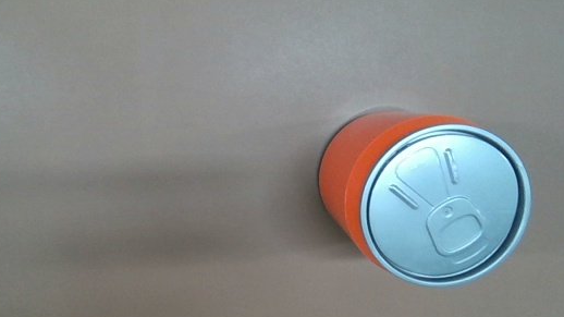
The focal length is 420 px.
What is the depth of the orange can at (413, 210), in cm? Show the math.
Physical size ~ 16.5 cm
Edge pixels: (381, 266), (466, 119)
Size in the image = sqrt((466 - 381)**2 + (266 - 119)**2) = 170 px
Depth = focal length * physical size / size in the image = 420 * 16.5 / 170 = 40.8 cm
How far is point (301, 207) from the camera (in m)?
0.62
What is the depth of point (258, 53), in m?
0.58
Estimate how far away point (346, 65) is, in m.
0.57
